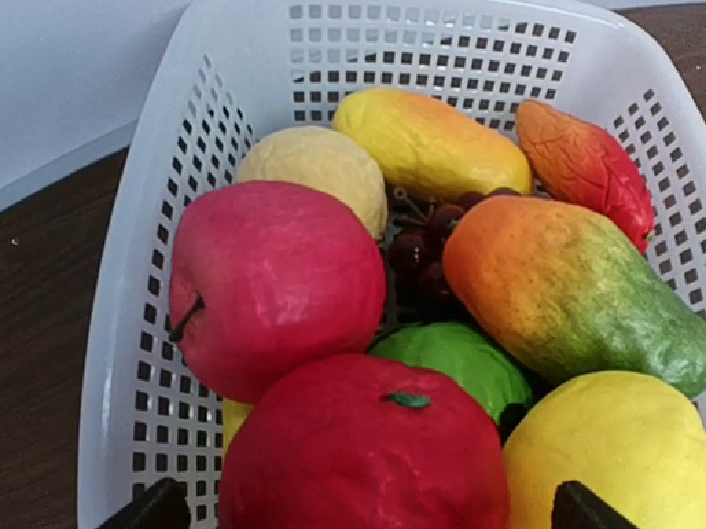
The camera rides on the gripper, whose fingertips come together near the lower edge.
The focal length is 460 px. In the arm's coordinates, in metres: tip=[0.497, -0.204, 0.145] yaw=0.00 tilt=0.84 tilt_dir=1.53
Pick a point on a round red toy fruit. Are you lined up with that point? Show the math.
Round red toy fruit: pixel (363, 474)
Spot straight below the gripper: (369, 512)
Error right in the image ≈ -0.002 m
Error up in the image ≈ 0.009 m
Image right, in the arm's axes = (cos(yaw), sin(yaw)) = (cos(0.00), sin(0.00)) = (1.000, 0.000)
Image up, in the arm's axes = (-sin(yaw), cos(yaw)) = (0.000, 1.000)
Move = error right × image right + error up × image up = -0.002 × (1.000, 0.000) + 0.009 × (0.000, 1.000) = (-0.002, 0.009) m
Target = tip + move = (0.497, -0.204) + (-0.002, 0.009) = (0.495, -0.195) m
Length of the move = √((-0.002)² + 0.009²) = 0.009 m
Lined up (within 0.02 m)? 0.009 < 0.02, so yes
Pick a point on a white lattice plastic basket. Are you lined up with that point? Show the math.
White lattice plastic basket: pixel (263, 58)
Spot straight below the gripper: (369, 512)
Error right in the image ≈ -0.057 m
Error up in the image ≈ 0.212 m
Image right, in the arm's axes = (cos(yaw), sin(yaw)) = (cos(0.00), sin(0.00)) = (1.000, 0.000)
Image up, in the arm's axes = (-sin(yaw), cos(yaw)) = (0.000, 1.000)
Move = error right × image right + error up × image up = -0.057 × (1.000, 0.000) + 0.212 × (0.000, 1.000) = (-0.057, 0.212) m
Target = tip + move = (0.497, -0.204) + (-0.057, 0.212) = (0.440, 0.008) m
Length of the move = √((-0.057)² + 0.212²) = 0.220 m
Lined up (within 0.02 m)? 0.220 ≥ 0.02, so no
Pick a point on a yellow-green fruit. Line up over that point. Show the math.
Yellow-green fruit: pixel (312, 155)
Spot straight below the gripper: (369, 512)
Error right in the image ≈ -0.023 m
Error up in the image ≈ 0.135 m
Image right, in the arm's axes = (cos(yaw), sin(yaw)) = (cos(0.00), sin(0.00)) = (1.000, 0.000)
Image up, in the arm's axes = (-sin(yaw), cos(yaw)) = (0.000, 1.000)
Move = error right × image right + error up × image up = -0.023 × (1.000, 0.000) + 0.135 × (0.000, 1.000) = (-0.023, 0.135) m
Target = tip + move = (0.497, -0.204) + (-0.023, 0.135) = (0.474, -0.069) m
Length of the move = √((-0.023)² + 0.135²) = 0.137 m
Lined up already (within 0.02 m)? 0.137 ≥ 0.02, so no
